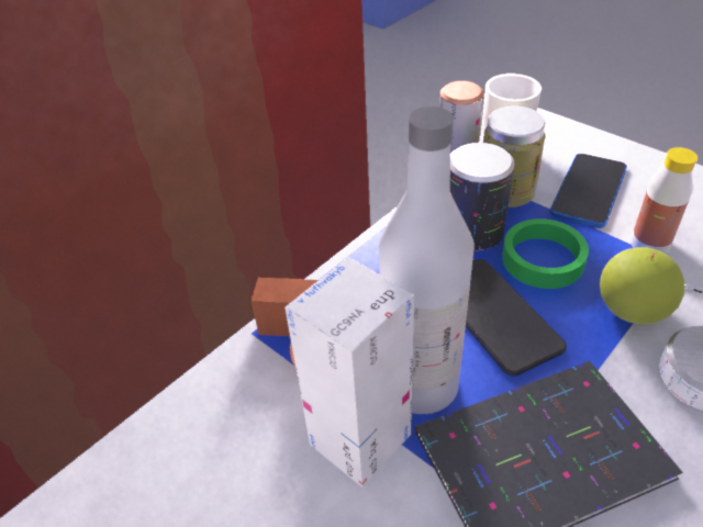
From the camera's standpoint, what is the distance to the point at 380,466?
0.577m

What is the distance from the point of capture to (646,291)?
2.083ft

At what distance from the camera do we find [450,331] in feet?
1.776

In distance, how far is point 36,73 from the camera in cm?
77.0

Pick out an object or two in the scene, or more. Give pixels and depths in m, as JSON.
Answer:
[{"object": "phone", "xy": [589, 190], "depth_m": 0.838}, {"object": "bottle", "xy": [431, 260], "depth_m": 0.484}]

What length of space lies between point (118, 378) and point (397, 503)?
698mm

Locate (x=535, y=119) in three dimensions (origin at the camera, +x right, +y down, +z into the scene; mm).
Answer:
(222, -174, 778)

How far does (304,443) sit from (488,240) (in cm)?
32.6

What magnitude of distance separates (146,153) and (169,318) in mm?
322

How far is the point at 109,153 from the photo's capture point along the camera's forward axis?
89.3 centimetres

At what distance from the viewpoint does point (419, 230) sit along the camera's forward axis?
0.477 m

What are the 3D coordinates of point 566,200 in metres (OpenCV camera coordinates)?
(0.275, -0.081, 0.826)

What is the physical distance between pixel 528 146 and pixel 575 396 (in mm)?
309

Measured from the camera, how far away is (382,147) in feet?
8.356

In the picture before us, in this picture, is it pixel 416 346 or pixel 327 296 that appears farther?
pixel 416 346

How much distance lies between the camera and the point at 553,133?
0.953 m

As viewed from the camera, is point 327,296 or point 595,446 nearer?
point 327,296

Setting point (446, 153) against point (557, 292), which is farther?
point (557, 292)
